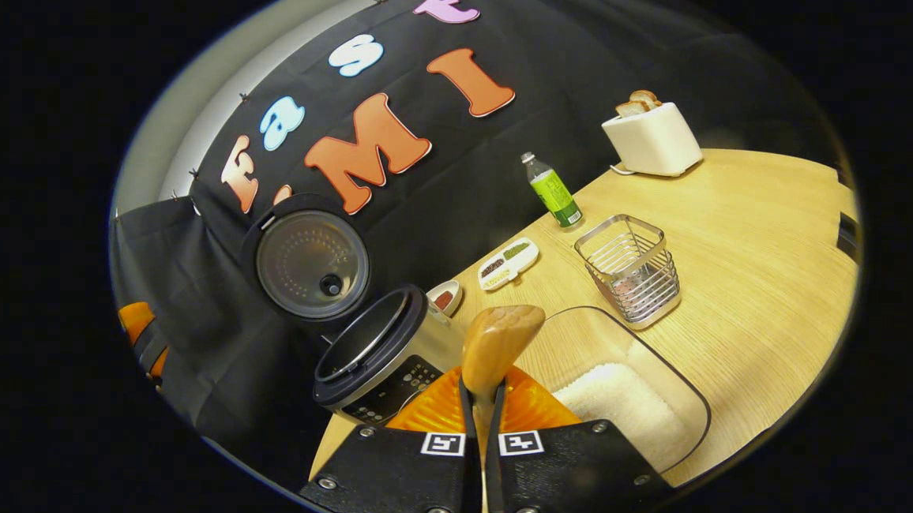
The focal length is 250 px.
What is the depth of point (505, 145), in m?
0.662
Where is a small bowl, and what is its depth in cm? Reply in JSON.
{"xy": [446, 297], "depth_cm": 62.9}
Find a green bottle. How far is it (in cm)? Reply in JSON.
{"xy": [553, 191], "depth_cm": 50.4}
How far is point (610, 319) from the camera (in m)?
0.257
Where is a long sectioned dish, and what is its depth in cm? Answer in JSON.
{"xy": [509, 262], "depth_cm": 59.2}
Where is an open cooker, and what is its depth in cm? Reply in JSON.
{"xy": [382, 356], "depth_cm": 20.4}
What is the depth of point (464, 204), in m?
0.719
